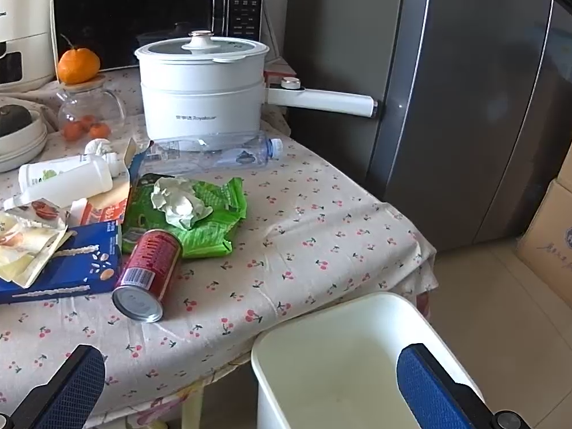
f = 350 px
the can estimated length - 94 mm
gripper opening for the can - 44 mm
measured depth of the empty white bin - 512 mm
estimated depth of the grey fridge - 472 mm
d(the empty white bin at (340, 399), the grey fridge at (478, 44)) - 679 mm
